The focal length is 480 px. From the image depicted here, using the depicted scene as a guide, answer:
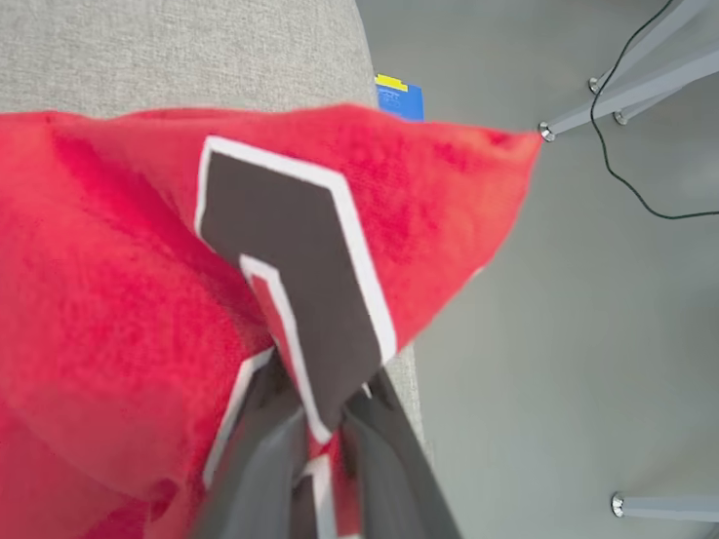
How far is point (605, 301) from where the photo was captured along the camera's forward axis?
1.07 metres

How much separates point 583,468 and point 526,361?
224 mm

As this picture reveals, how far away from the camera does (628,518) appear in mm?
941

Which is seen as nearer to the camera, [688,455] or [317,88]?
[317,88]

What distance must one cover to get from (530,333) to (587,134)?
499mm

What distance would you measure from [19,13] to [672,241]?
1267mm

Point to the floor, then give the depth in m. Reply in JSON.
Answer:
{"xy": [561, 350], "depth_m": 0.950}

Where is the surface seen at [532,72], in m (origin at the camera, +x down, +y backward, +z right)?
(-0.435, -1.117, 0.376)

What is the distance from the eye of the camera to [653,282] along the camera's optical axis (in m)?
1.16

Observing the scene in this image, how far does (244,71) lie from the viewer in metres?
0.25

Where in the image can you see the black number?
[298,261]

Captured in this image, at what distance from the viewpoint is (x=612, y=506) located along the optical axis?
0.93 meters

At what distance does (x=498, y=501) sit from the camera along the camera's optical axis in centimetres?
79.6

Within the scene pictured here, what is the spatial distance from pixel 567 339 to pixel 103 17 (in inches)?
37.23

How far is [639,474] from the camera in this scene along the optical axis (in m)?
0.95

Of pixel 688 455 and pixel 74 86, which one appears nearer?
pixel 74 86

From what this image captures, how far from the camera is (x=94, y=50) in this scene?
0.678 feet

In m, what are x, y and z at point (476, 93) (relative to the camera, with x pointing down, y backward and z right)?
(-0.368, -1.045, 0.239)
